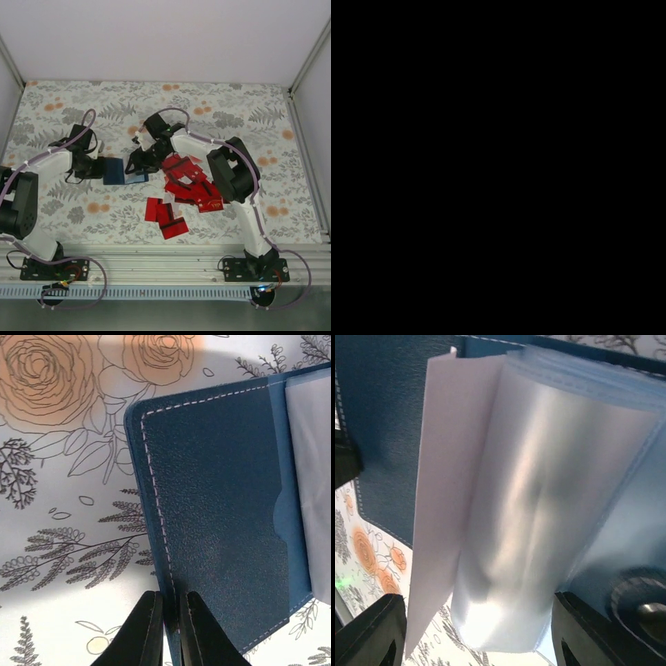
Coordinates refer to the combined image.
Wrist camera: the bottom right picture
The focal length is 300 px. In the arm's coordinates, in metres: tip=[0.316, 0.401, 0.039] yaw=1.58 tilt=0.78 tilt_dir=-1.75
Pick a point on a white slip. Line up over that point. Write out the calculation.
White slip: at (448, 487)
Going straight down, the gripper lands at: (499, 597)
Gap right in the image: about -0.009 m
Gap up in the image: about 0.040 m
Image right, in the arm's axes = (cos(yaw), sin(yaw)) = (cos(1.58), sin(1.58)) = (-0.009, 1.000)
Image up, in the arm's axes = (-sin(yaw), cos(yaw)) = (-1.000, -0.009)
Move = gap right * image right + gap up * image up = -0.009 * (-0.009, 1.000) + 0.040 * (-1.000, -0.009) = (-0.040, -0.009) m
Goal = tip + move = (0.316, 0.401) + (-0.040, -0.009) = (0.276, 0.392) m
Distance to move = sqrt((-0.040)^2 + (-0.009)^2) = 0.041 m
Lined up before moving (within 0.02 m)? 0.041 >= 0.02, so no
